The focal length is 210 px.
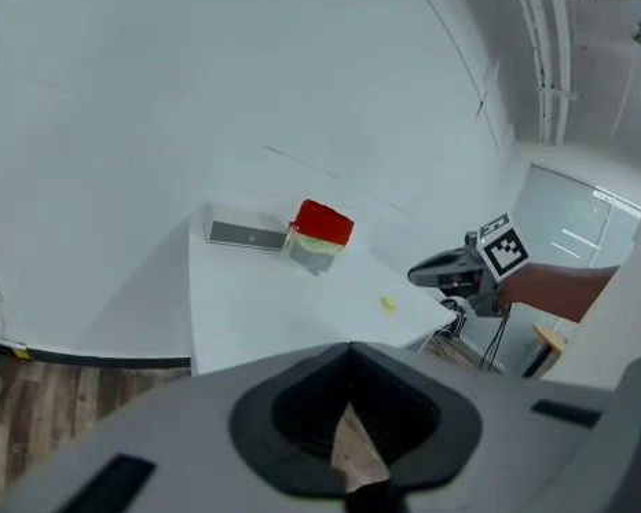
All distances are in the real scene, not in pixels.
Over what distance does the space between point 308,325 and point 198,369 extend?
222 mm

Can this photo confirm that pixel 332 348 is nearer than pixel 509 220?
Yes

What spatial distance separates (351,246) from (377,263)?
0.513 feet

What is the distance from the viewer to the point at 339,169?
0.794 metres

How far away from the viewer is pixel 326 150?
72.8cm

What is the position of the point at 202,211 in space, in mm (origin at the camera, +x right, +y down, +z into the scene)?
(-378, -140, 619)

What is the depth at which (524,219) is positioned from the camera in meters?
1.740

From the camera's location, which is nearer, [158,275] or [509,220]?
[509,220]

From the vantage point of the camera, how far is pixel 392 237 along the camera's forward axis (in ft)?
3.869

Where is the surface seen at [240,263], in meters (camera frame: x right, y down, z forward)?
(-0.206, 0.018, 0.521)

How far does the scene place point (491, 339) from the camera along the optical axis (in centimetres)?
197.7

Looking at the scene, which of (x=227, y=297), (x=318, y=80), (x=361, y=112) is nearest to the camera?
(x=227, y=297)

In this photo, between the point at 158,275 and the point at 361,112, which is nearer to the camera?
the point at 158,275

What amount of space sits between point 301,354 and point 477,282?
29.5 centimetres

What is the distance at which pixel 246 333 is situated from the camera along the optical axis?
0.332 m

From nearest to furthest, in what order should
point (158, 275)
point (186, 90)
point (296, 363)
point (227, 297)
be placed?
point (296, 363) → point (227, 297) → point (186, 90) → point (158, 275)

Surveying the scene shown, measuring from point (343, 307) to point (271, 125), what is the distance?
596 mm

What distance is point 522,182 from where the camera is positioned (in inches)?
68.14

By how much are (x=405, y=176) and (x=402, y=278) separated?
1.785 feet

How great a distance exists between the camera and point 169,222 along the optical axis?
0.581 meters

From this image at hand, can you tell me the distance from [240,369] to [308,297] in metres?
0.429

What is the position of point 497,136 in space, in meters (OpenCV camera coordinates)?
(1.683, -1.160, 1.389)

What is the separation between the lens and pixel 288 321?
15.79 inches
